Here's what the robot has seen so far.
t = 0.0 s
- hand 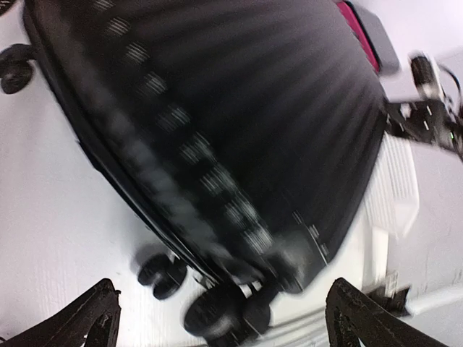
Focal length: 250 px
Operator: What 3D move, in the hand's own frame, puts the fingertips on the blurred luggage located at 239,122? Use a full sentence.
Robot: The hand-frame displacement from the fingertips to the blurred luggage located at 239,122 is 1.0 cm right, 4.8 cm up and 9.4 cm forward.
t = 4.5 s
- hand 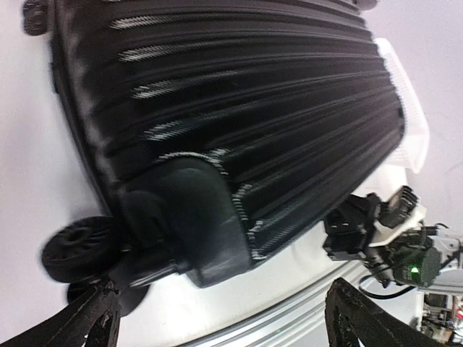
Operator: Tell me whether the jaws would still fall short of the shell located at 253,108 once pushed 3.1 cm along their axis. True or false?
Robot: true
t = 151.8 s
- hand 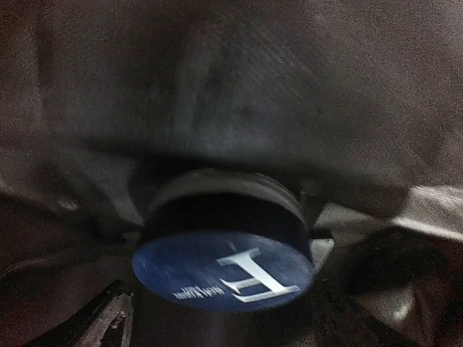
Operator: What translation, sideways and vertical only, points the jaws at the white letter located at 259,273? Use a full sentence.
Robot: To aim the arm at the white letter located at 259,273, jog it 1.2 cm right and 2.7 cm up.
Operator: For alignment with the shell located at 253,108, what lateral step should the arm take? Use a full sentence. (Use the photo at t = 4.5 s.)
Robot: Measured sideways from the fingers, the position of the shell located at 253,108 is 1.6 cm right.
